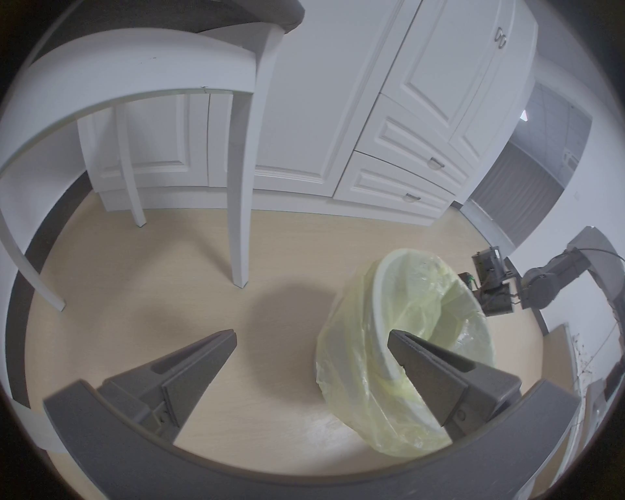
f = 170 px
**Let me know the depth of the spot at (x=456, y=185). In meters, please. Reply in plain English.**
Looking through the camera, the spot at (x=456, y=185) is about 0.698 meters away.

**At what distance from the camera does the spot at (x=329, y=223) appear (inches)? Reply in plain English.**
The spot at (x=329, y=223) appears at a camera distance of 24.6 inches.

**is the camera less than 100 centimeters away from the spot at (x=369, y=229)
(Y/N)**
Y

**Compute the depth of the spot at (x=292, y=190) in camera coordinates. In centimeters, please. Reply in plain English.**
The spot at (x=292, y=190) is at a depth of 52.1 centimeters.

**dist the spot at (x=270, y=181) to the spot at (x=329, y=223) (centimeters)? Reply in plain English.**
The actual distance between the spot at (x=270, y=181) and the spot at (x=329, y=223) is close to 26.5 centimeters.

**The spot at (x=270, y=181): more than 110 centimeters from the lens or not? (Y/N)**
N

